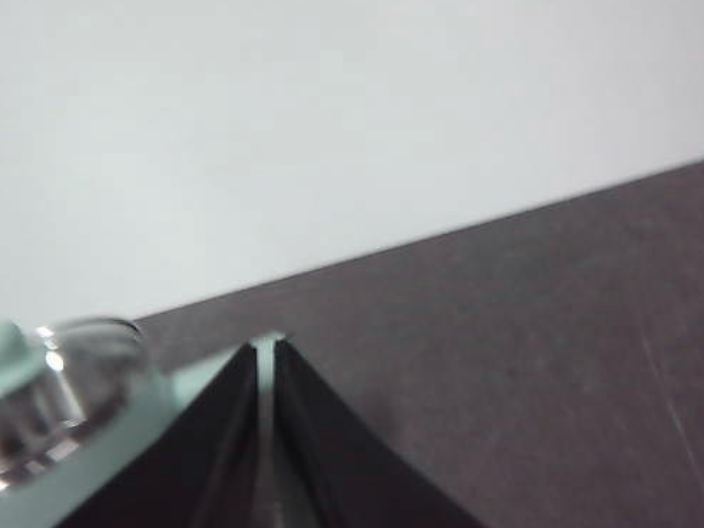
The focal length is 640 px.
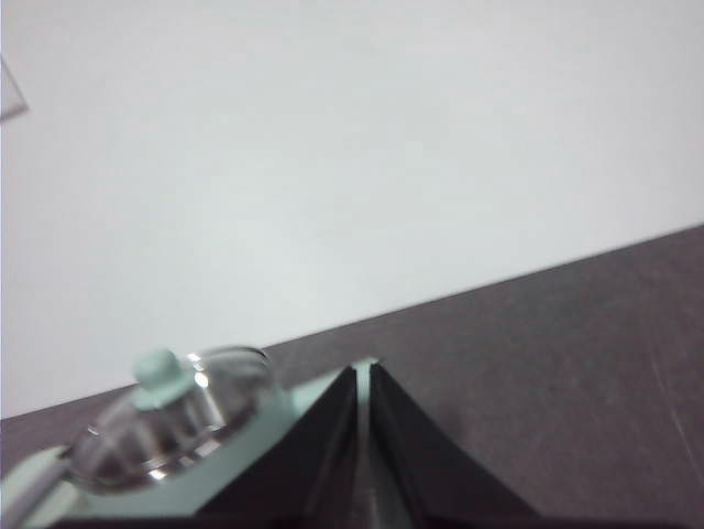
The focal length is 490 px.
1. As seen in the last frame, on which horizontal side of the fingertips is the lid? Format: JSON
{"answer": "left"}
